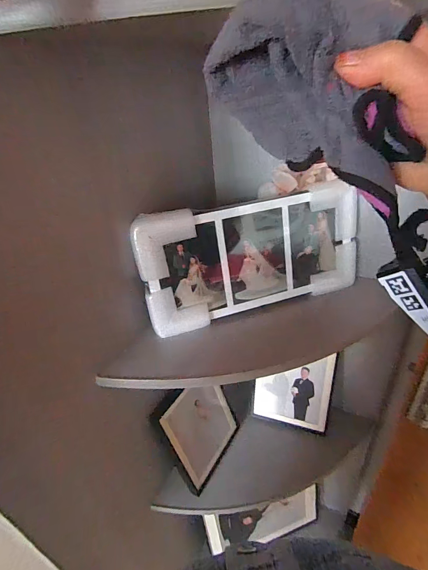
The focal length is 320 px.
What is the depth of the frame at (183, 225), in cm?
56.8
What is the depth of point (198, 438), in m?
0.741
